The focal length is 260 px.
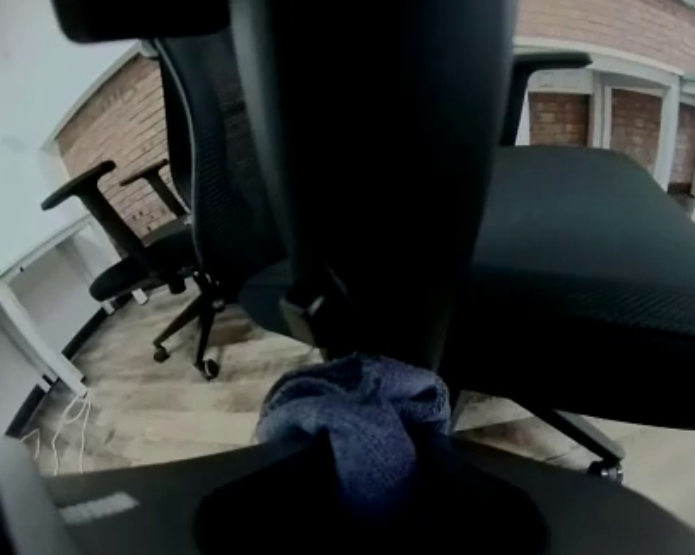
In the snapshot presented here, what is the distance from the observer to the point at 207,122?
186mm

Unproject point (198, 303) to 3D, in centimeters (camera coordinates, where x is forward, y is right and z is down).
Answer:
(99.1, -60.7, 9.3)

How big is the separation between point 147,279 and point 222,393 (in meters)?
0.423

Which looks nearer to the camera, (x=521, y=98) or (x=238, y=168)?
(x=238, y=168)

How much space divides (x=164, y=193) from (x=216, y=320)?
24.21 inches

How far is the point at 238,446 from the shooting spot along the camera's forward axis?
22.31 inches

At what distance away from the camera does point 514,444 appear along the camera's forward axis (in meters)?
0.381

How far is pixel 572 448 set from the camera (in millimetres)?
324

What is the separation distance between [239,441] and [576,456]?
30.73 inches

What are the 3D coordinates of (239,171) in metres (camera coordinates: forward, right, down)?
(0.221, -0.097, -0.095)

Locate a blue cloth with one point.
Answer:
(350, 407)

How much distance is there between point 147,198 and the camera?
4.911ft

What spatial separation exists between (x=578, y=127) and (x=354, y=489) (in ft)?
5.926

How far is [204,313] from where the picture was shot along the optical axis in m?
0.928

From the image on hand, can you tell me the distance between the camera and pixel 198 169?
194 mm

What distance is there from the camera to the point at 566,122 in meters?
1.013

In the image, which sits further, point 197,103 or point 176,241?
point 176,241

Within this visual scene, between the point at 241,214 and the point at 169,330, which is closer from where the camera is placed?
the point at 241,214
